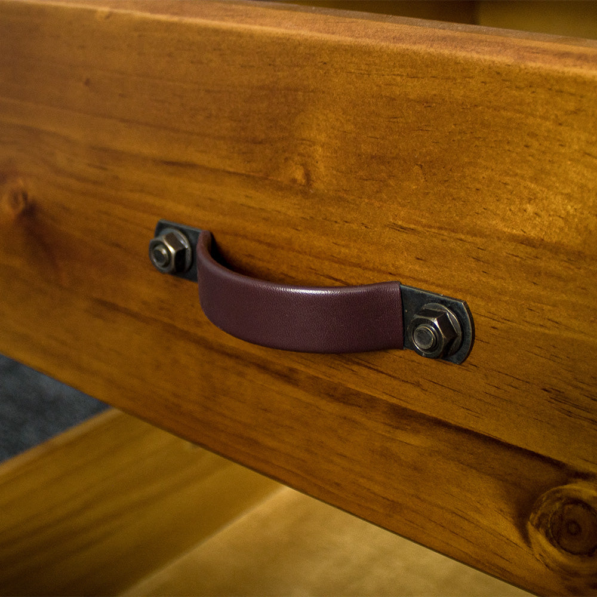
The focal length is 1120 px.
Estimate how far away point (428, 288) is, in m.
0.41
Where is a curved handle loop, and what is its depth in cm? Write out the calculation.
Location: (298, 311)
Edges: (200, 291), (402, 331)
Span in the image = sqrt((402 - 200)**2 + (331 - 291)**2) = 206 px
Physical span ~ 7.9 cm
Depth = focal length * physical span / span in the image = 1120 * 7.9 / 206 = 43.0 cm
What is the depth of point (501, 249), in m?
0.39
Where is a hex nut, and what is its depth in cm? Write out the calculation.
Location: (435, 332)
Edges: (423, 306), (446, 356)
Span in the image = sqrt((446 - 423)**2 + (356 - 306)**2) = 55 px
Physical span ~ 2.0 cm
Depth = focal length * physical span / span in the image = 1120 * 2.0 / 55 = 40.7 cm
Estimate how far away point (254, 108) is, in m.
0.43
